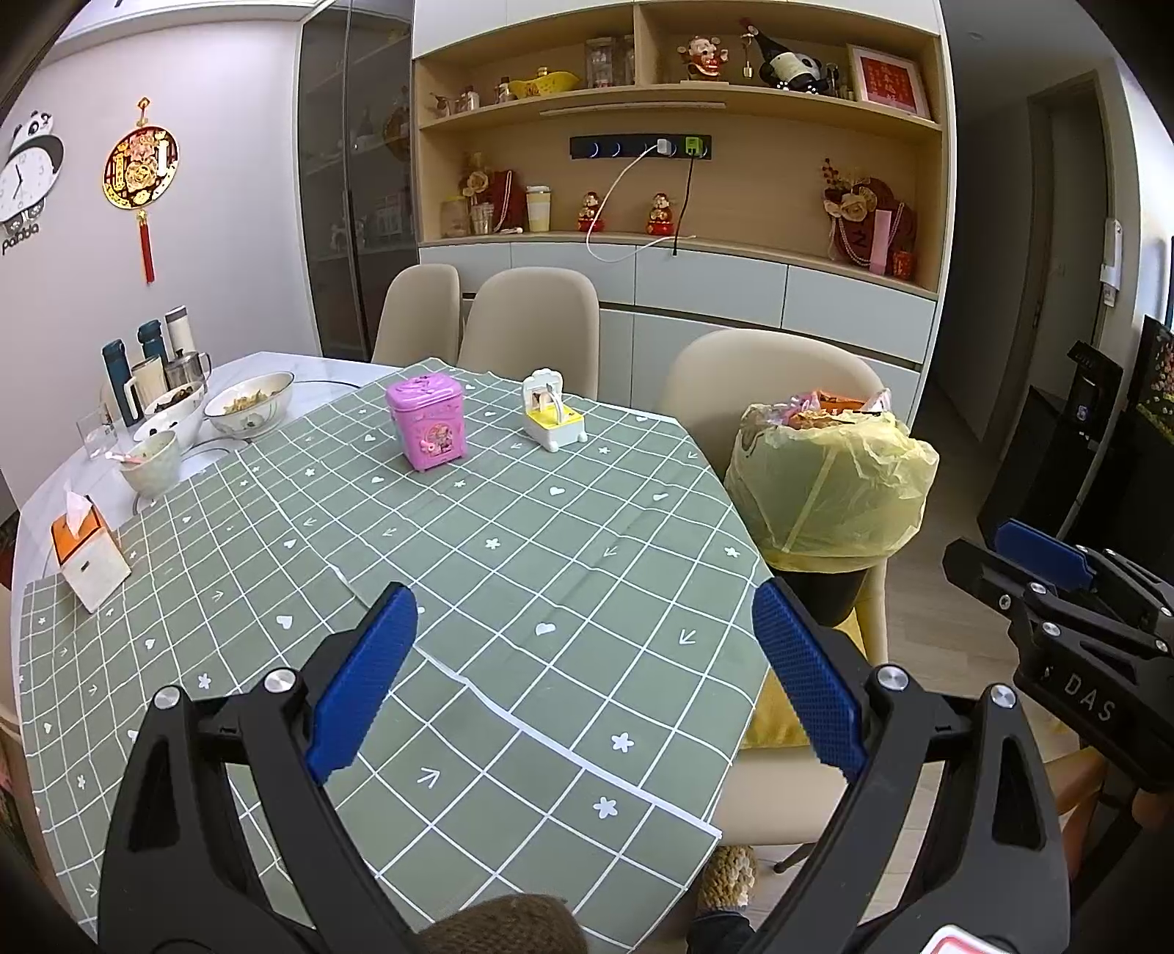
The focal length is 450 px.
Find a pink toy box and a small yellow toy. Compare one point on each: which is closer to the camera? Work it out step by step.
Pink toy box: pixel (428, 420), depth ≈ 47.6 cm
Small yellow toy: pixel (552, 420), depth ≈ 54.9 cm
Comparison: 47.6 < 54.9
Answer: pink toy box
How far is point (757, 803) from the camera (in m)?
0.444
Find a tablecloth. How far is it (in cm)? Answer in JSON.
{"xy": [514, 558], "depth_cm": 39.0}
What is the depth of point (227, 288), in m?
1.442
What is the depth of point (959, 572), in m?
0.125
